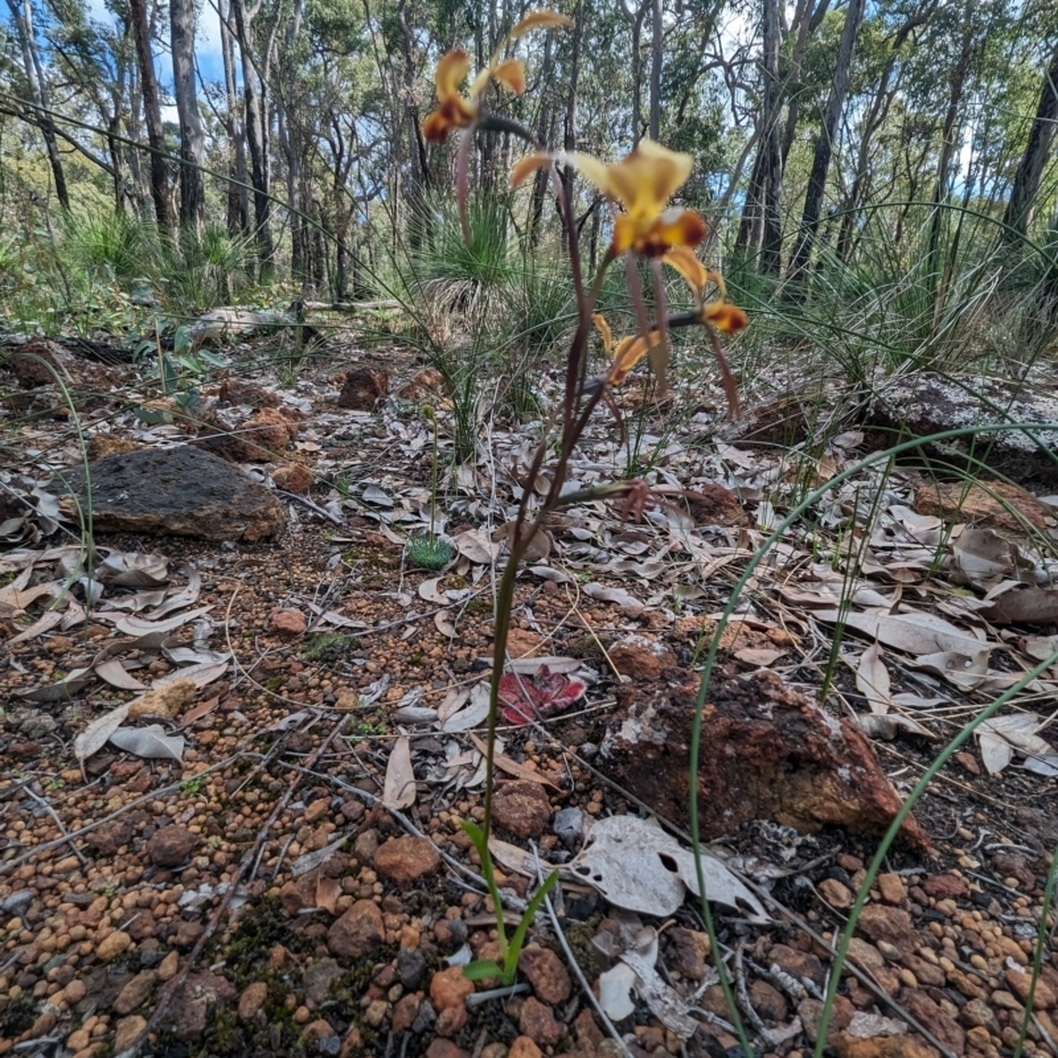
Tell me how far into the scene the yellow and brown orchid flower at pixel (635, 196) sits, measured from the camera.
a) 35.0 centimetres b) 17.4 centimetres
b)
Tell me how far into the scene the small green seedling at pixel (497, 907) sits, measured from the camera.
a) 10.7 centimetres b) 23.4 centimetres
b)
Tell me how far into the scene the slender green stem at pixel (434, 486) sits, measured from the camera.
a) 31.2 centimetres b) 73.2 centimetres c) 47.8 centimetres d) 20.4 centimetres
c)
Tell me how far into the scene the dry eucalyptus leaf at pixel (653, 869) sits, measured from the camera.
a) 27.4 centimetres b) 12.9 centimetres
a)
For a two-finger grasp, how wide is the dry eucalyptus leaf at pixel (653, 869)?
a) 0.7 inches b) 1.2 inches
b)
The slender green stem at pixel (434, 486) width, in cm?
0.4 centimetres
